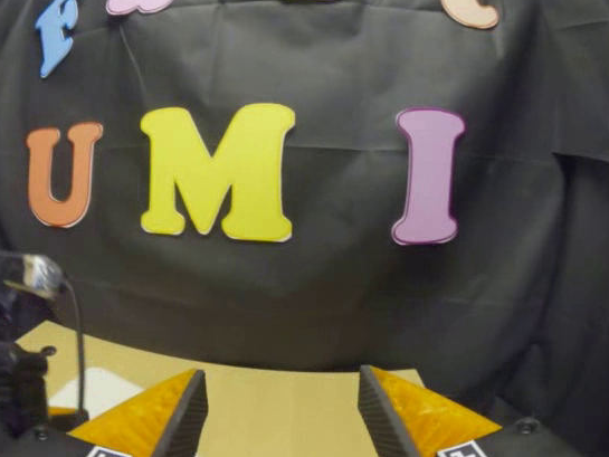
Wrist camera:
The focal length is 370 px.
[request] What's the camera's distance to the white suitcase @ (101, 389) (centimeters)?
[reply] 65.3 cm
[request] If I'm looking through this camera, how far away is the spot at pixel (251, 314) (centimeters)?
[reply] 80.1 cm
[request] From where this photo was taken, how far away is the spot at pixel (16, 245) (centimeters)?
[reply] 87.7 cm
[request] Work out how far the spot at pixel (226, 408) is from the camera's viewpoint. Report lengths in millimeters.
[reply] 678 mm
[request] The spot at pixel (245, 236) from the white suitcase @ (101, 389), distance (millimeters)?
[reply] 520 mm
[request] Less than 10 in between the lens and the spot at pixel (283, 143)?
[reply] no
